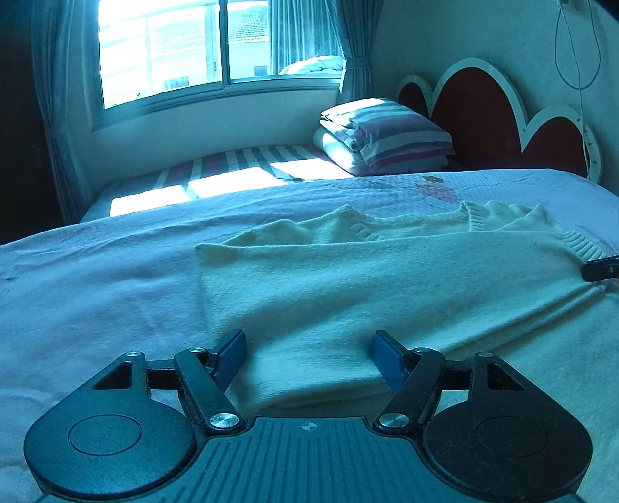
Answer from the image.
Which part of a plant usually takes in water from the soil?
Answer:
The roots
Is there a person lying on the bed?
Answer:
No, nobody is there.
How far is the bed located at (97, 290) from me, looking through this camera?
Answer:
approximately 201 mm
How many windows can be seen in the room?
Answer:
One
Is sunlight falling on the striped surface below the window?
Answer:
Yes, it is.
Compute the depth of the sweater located at (348, 279) in camera coordinates.
Answer:
approximately 198 mm
Which object has the greater depth, the spot at pixel (332, 411) or the spot at pixel (323, 358)?
Answer:
the spot at pixel (323, 358)
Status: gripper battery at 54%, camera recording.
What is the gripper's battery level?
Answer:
The gripper's battery level is 54%.
